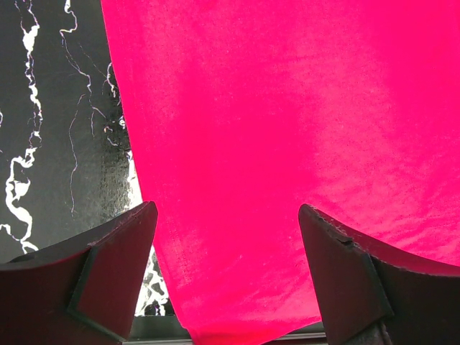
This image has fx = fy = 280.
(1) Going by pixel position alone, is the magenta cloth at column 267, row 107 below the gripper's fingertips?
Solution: no
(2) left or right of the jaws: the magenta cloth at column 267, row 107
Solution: right
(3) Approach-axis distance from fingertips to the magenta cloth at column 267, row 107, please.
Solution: about 18.7 cm
